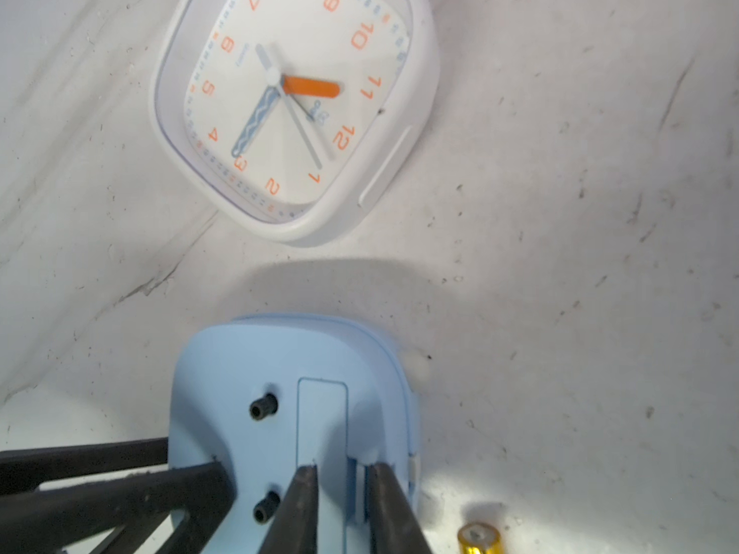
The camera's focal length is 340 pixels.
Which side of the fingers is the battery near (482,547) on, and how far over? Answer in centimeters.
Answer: Right: 4.6 cm
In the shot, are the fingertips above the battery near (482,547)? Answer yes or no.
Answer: Yes
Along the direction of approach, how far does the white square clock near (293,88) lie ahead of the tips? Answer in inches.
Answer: 2.8 in
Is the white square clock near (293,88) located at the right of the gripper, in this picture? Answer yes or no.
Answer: No
